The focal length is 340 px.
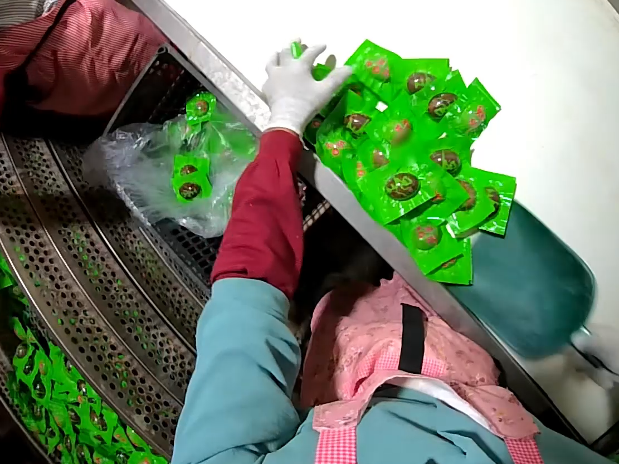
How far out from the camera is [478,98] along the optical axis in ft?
1.44

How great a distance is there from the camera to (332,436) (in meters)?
0.23

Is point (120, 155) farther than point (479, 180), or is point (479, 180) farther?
point (120, 155)

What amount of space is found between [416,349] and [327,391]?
0.13m

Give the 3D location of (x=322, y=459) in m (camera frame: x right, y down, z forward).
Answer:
(0.006, 0.162, 0.203)

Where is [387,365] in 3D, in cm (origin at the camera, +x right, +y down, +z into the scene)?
(9.6, 17.2, 40.7)

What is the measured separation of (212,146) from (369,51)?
442 mm

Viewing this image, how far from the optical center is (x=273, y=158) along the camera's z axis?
1.370 feet

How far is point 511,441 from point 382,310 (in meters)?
0.44

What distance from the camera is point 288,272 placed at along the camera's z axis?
15.95 inches

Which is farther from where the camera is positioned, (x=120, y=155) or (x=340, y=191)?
(x=120, y=155)

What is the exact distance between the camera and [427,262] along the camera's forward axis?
494 millimetres

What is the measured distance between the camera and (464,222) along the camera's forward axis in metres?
0.49

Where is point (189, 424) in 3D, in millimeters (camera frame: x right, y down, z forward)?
(-99, 155, 231)

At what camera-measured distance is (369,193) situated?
1.640ft

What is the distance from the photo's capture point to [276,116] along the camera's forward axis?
1.447ft

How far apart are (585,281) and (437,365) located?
0.820ft

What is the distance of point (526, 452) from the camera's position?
17.7cm

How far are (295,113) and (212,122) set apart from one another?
381mm

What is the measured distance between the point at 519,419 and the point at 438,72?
47.5cm
